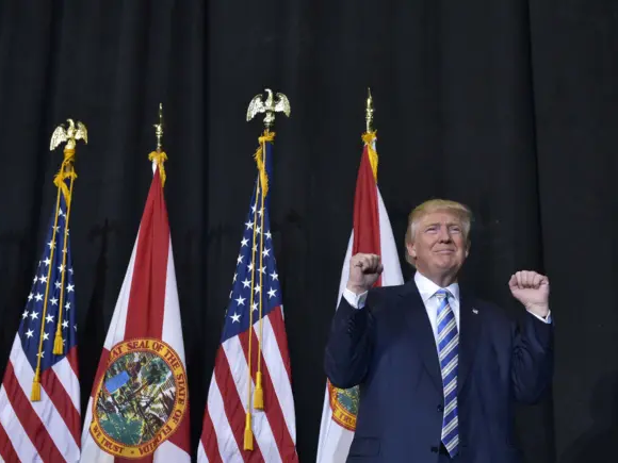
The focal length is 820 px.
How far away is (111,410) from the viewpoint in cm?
339

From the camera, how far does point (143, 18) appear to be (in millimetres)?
4364

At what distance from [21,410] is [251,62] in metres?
1.98

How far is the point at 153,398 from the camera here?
3404 mm

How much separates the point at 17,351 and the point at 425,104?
2.17 metres

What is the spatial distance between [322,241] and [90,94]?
5.17 ft

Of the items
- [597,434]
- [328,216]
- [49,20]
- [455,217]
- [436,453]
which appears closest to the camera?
[436,453]

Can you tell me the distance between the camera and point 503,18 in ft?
12.2

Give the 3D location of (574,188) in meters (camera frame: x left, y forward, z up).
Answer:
(-1.09, 3.36, 0.17)

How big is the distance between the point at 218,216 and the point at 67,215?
27.8 inches

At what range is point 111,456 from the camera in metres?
3.33

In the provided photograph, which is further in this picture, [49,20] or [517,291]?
[49,20]

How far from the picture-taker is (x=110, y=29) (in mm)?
4510

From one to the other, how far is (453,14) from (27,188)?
7.74 feet

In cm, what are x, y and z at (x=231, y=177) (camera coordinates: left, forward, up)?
(38, 401, 26)

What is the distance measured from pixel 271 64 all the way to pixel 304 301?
4.04ft

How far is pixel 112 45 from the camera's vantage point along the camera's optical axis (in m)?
4.48

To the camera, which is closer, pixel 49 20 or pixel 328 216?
pixel 328 216

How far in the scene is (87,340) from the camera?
4.01 metres

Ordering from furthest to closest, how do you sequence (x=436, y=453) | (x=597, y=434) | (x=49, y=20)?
(x=49, y=20), (x=597, y=434), (x=436, y=453)

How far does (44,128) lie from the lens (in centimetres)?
448

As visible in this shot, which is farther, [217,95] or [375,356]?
[217,95]

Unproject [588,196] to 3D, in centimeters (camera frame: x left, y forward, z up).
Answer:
(-114, 334, 14)
